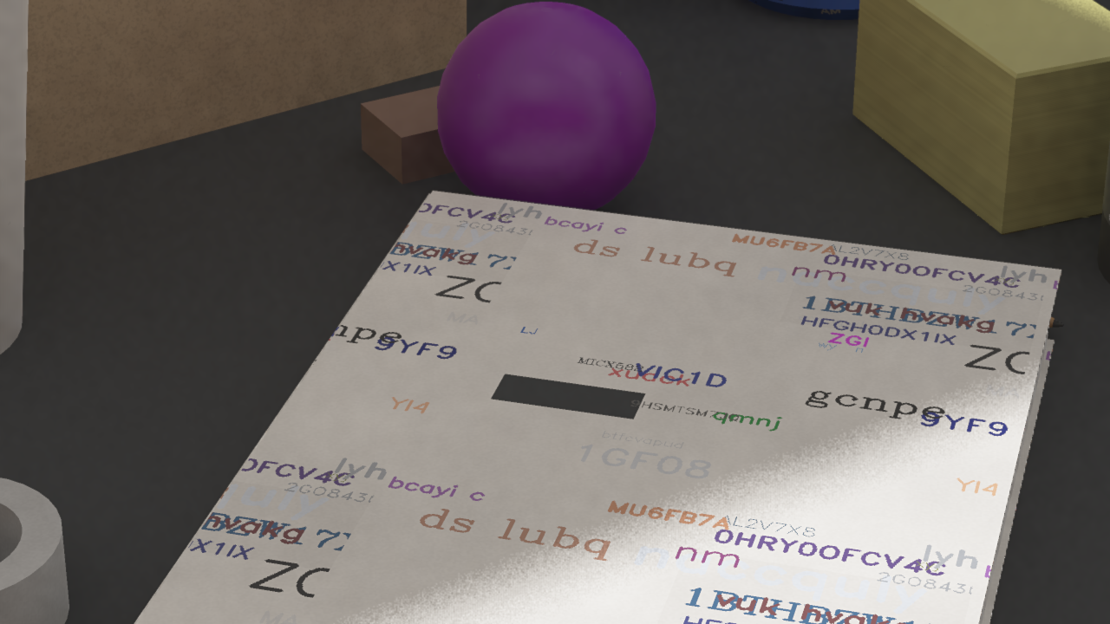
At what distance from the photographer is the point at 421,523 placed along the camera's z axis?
1.882 ft

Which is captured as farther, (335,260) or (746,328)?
(335,260)

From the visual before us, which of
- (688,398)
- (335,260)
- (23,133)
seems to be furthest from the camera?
(335,260)

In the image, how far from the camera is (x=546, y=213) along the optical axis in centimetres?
69.6

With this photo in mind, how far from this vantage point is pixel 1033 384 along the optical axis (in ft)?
2.05

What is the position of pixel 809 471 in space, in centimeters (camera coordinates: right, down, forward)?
(5.4, 3.3, 59.2)

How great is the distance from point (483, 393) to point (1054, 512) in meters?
0.13

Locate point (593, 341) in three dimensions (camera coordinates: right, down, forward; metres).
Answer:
(0.009, 0.007, 0.640)

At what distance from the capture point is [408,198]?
747 mm

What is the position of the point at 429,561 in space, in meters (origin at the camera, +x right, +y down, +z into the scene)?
(-0.025, 0.050, 0.562)

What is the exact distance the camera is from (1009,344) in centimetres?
64.0

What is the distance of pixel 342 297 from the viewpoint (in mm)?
700

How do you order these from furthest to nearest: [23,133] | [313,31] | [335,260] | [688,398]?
[313,31] > [335,260] > [23,133] > [688,398]

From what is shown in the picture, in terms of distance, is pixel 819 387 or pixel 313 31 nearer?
pixel 819 387

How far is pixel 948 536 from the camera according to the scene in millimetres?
571

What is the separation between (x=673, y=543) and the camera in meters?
0.57

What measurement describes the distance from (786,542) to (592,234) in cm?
14.0

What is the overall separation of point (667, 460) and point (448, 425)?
0.160ft

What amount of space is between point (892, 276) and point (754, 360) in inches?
2.11

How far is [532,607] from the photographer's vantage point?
54.8 centimetres

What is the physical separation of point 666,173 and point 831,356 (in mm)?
139

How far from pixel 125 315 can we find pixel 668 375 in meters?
0.15

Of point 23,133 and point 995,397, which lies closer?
point 995,397
